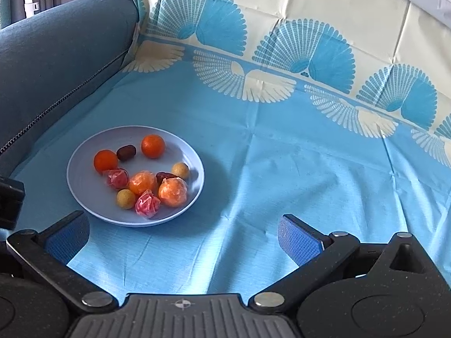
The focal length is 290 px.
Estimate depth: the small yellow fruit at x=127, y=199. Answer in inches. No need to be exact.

14 in

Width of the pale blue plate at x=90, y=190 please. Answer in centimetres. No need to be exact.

19 cm

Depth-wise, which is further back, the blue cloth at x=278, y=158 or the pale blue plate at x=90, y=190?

The blue cloth

